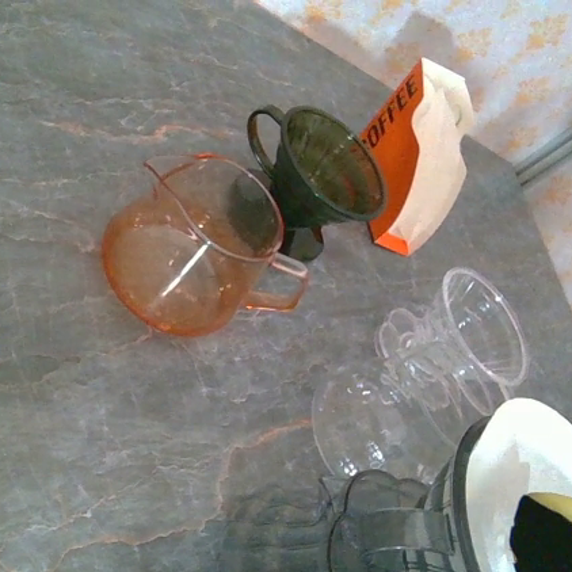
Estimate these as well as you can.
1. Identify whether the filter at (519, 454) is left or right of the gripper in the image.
Looks like right.
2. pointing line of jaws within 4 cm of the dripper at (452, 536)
No.
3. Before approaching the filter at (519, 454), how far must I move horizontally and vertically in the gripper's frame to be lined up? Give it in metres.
It's 0.102 m to the right and 0.058 m down.
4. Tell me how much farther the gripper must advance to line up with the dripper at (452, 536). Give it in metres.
Approximately 0.064 m.
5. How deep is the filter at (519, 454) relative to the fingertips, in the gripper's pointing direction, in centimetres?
Approximately 9.1 cm.
